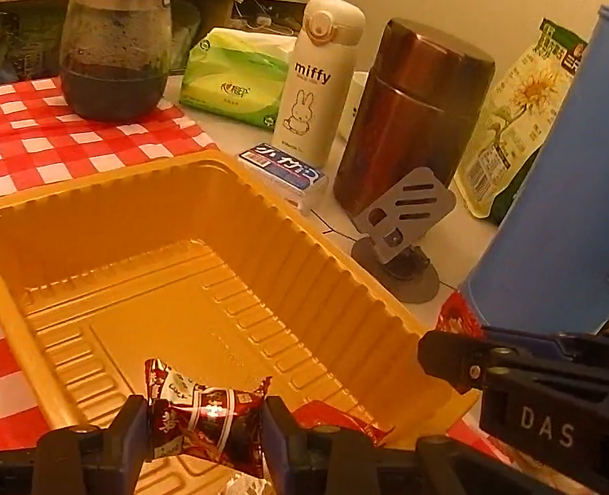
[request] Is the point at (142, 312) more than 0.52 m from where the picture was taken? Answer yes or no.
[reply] No
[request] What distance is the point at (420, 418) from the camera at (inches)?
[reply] Roughly 11.0 in.
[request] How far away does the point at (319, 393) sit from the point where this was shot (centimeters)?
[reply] Maybe 31.7 cm.
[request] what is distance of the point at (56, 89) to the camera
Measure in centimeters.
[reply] 55.2 cm from the camera.
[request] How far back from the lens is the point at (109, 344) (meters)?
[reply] I'd say 0.295 m.
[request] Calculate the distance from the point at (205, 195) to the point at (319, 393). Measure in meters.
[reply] About 0.175 m apart.
